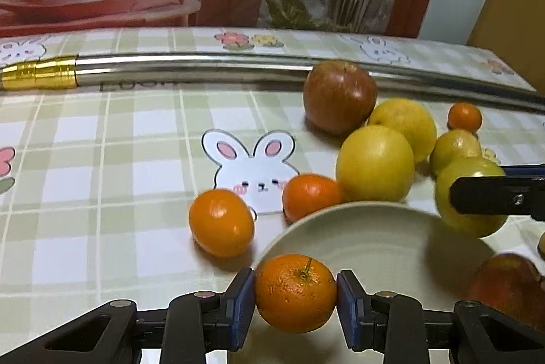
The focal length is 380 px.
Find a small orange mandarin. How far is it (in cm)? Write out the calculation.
Location: (222, 226)
Endpoints: (208, 190), (234, 256)
Apparent size = √((234 − 208)² + (256 − 190)²) = 71 px
Actual size ≈ 3.9 cm
Depth = focal length × actual size / apparent size = 380 × 3.9 / 71 = 20.9 cm
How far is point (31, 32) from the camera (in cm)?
48.2
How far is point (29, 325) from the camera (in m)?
0.15
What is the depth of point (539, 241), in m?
0.28
